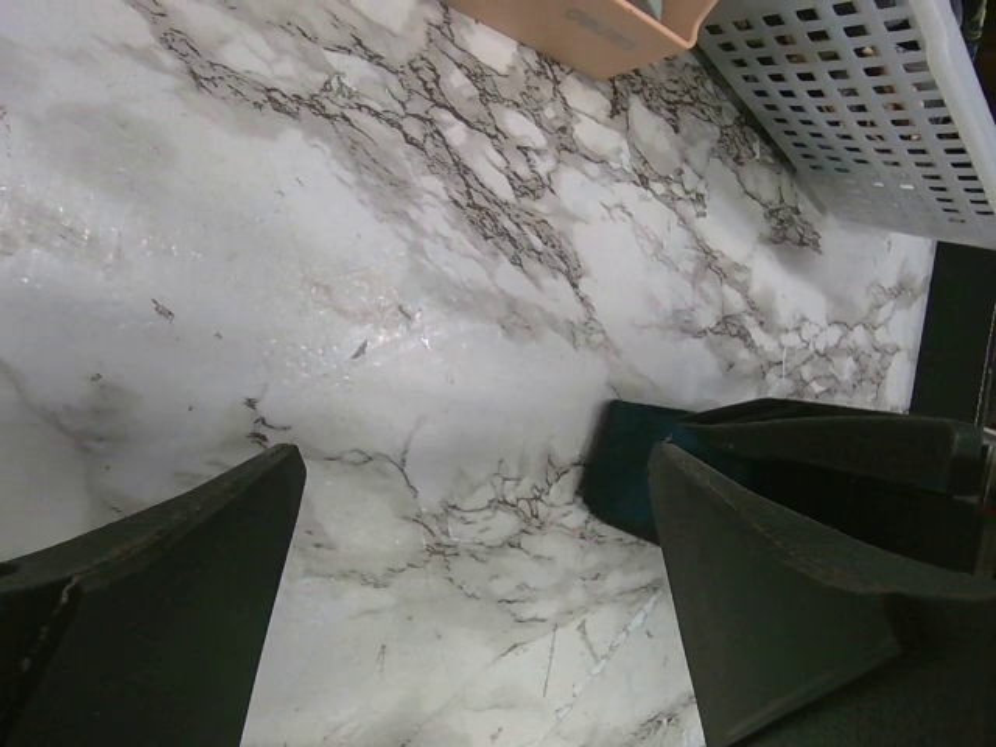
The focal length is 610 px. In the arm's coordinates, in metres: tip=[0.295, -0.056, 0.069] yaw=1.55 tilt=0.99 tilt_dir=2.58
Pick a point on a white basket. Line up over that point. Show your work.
White basket: pixel (862, 86)
Going straight down, the gripper lands at: (369, 429)
Error right in the image ≈ 0.170 m
Error up in the image ≈ 0.126 m
Image right, in the arm's axes = (cos(yaw), sin(yaw)) = (cos(1.55), sin(1.55)) = (0.021, 1.000)
Image up, in the arm's axes = (-sin(yaw), cos(yaw)) = (-1.000, 0.021)
Move = error right × image right + error up × image up = 0.170 × (0.021, 1.000) + 0.126 × (-1.000, 0.021) = (-0.122, 0.173) m
New position = tip + move = (0.295, -0.056) + (-0.122, 0.173) = (0.173, 0.117) m
Distance to move = √((-0.122)² + 0.173²) = 0.212 m
Lined up to begin with (within 0.02 m)? 0.212 ≥ 0.02, so no
